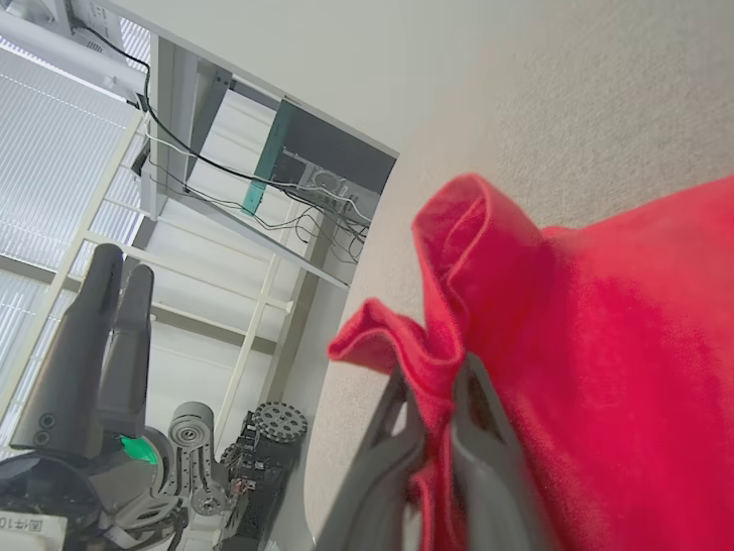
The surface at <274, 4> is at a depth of 79 centimeters.
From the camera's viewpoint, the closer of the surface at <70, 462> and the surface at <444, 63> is the surface at <70, 462>.
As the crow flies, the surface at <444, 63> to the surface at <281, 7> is 26 centimeters.
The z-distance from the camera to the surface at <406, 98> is 88 centimeters.
